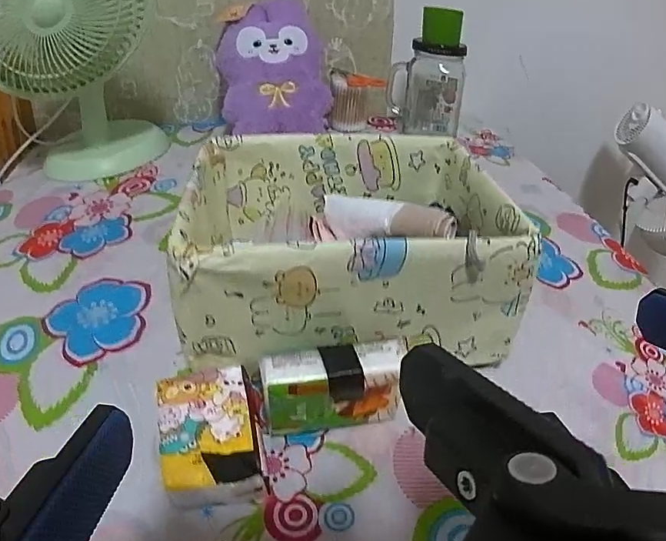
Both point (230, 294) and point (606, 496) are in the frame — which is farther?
point (230, 294)

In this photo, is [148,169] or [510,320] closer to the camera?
[510,320]

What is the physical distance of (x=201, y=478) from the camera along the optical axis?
7.73 inches

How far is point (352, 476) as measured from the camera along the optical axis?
0.227 metres

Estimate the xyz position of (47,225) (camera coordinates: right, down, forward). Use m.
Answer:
(-0.288, -0.046, 0.415)

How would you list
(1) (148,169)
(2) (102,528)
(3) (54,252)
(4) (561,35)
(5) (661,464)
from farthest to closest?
(4) (561,35)
(1) (148,169)
(3) (54,252)
(5) (661,464)
(2) (102,528)

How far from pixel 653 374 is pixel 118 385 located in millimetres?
369

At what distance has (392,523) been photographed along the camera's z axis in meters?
0.206

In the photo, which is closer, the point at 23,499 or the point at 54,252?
the point at 23,499

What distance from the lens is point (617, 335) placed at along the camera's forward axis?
0.319 m

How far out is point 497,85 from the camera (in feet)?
2.348

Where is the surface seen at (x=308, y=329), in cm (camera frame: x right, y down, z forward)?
(-1.3, 3.0, 24.1)

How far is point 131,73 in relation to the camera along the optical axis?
60.5 centimetres

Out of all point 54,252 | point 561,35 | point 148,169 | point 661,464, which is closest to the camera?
point 661,464

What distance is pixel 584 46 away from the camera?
2.264ft

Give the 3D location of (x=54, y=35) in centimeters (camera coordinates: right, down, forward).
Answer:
(-27.2, -23.1, 36.4)

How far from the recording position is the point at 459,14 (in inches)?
20.27

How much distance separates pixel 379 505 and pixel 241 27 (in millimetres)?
563

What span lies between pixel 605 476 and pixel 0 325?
0.378 metres

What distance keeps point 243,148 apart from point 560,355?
271 millimetres

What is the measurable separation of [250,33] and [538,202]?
1.337 ft

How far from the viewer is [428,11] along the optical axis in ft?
1.710

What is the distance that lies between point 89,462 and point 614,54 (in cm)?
95.7
